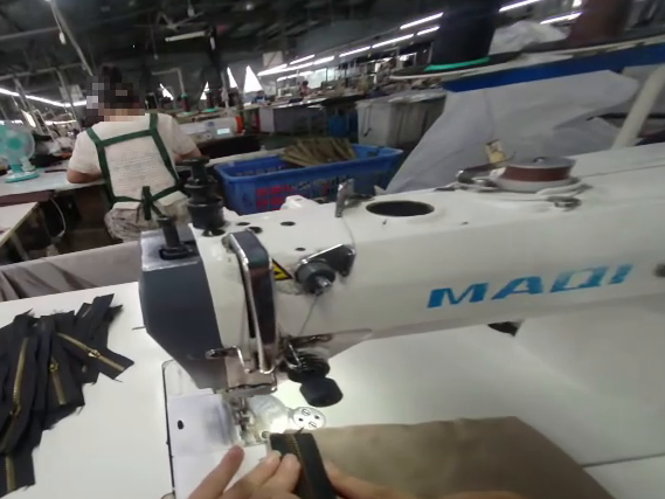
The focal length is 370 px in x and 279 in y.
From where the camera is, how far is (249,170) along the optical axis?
5.857 feet

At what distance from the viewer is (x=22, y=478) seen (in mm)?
196

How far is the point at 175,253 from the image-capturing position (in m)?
0.16

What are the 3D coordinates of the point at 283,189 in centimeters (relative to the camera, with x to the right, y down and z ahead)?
(-18.7, -31.7, 152.6)

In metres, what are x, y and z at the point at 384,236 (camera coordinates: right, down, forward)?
(0.022, -0.007, 0.194)

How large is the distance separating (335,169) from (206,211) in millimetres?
1476

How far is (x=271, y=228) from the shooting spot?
0.626 feet

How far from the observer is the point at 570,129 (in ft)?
3.17

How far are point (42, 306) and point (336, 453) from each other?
1.413 feet

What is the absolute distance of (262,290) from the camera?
141mm

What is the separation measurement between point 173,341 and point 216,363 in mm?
36

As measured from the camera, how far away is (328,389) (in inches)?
7.66

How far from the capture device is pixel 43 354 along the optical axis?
0.30m

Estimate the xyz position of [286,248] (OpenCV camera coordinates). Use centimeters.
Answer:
(-2.0, -0.1, 17.6)

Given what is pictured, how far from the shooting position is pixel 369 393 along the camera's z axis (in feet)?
1.12
